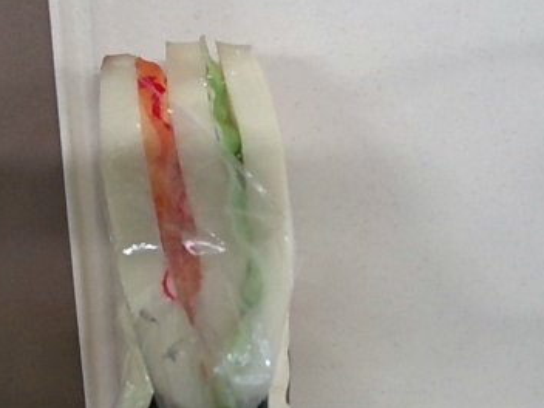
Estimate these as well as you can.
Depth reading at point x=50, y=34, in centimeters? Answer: about 21.2 cm
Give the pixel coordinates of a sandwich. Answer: x=198, y=210
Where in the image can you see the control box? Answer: No control box in view, so I can't say.
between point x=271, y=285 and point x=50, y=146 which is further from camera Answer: point x=50, y=146
